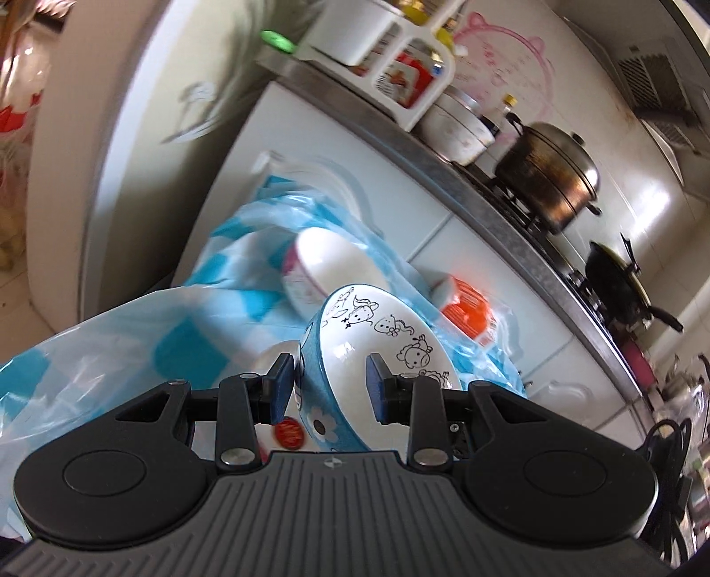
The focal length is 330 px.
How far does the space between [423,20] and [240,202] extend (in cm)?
47.5

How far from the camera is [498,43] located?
2.430 ft

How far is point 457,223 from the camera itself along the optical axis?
53.6 cm

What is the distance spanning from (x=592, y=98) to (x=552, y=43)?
226mm

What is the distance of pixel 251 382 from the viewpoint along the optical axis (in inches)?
3.82

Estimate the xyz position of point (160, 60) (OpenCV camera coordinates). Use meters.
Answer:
(-0.220, -0.273, 0.300)

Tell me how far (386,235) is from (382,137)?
0.568 ft

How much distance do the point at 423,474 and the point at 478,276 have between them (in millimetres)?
570

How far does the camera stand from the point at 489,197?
54.7 cm

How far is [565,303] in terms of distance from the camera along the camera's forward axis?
1.717 feet

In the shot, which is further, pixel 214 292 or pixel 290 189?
pixel 290 189

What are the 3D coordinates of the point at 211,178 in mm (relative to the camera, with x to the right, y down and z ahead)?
(-307, -245, 735)

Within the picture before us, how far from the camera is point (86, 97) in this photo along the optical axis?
303mm

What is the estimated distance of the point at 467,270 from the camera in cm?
56.8

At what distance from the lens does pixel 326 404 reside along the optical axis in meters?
0.116

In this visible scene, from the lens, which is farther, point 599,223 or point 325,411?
point 599,223

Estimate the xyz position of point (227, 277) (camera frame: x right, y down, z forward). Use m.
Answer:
(-0.096, -0.001, 0.278)

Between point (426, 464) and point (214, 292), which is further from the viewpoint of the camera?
point (214, 292)

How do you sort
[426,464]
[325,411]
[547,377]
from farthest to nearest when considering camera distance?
[547,377] → [325,411] → [426,464]

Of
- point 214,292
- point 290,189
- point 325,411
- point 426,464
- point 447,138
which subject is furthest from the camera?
point 290,189

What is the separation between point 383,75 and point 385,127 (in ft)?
0.313

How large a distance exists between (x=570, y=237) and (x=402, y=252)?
2.675ft

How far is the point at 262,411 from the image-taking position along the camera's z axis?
96 millimetres
